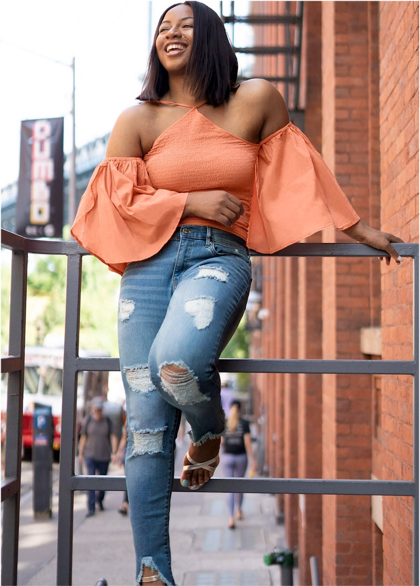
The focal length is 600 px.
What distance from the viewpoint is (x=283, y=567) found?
17.0 ft

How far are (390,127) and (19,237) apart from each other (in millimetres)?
2261

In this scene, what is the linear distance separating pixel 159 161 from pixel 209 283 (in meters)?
0.49

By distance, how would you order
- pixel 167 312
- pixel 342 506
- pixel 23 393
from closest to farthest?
pixel 167 312 → pixel 23 393 → pixel 342 506

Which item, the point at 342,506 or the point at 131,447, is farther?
the point at 342,506

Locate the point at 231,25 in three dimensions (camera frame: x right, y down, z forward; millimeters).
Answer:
(253, -3109, 6945)

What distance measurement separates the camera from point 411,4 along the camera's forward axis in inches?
115

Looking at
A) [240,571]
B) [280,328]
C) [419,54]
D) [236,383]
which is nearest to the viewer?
[419,54]

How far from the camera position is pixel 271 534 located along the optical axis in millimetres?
9164

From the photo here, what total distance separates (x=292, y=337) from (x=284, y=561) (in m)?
4.20

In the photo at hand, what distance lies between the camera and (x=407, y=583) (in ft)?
9.10

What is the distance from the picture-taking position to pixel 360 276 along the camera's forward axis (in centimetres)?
527

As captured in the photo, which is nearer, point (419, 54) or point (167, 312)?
point (167, 312)

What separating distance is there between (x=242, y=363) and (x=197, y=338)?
0.41m

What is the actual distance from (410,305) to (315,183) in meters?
1.06

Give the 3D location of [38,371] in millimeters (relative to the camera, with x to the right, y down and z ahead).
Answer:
(-5295, 2421, 18375)

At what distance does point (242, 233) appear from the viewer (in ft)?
6.89

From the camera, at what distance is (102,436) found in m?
10.3

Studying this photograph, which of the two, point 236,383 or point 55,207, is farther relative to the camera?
point 236,383

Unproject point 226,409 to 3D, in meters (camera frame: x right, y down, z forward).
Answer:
(0.33, 2.35, 12.05)

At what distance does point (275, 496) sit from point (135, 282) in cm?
1022

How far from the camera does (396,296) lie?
320 centimetres

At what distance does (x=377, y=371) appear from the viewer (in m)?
2.08
